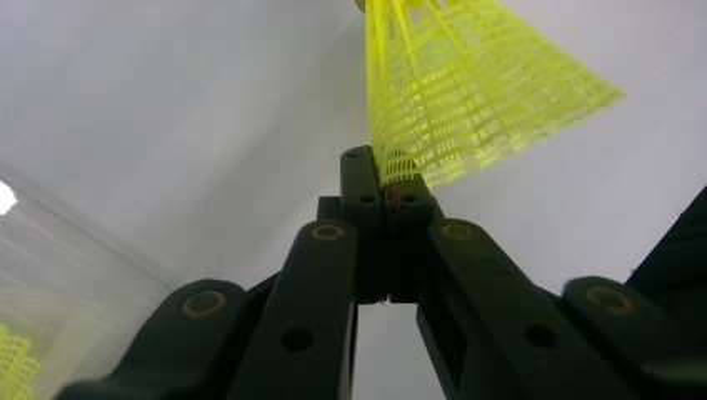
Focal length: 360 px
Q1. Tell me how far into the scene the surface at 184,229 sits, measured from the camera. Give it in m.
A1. Approximately 0.138 m.

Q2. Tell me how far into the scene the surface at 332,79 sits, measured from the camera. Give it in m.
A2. Approximately 0.139 m.

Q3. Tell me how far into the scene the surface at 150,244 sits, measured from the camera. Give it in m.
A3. Approximately 0.137 m.

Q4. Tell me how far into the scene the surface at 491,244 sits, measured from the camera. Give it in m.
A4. Approximately 0.075 m.

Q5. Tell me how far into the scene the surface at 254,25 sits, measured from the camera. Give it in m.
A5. Approximately 0.131 m.

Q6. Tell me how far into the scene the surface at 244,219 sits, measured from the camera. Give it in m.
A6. Approximately 0.142 m.

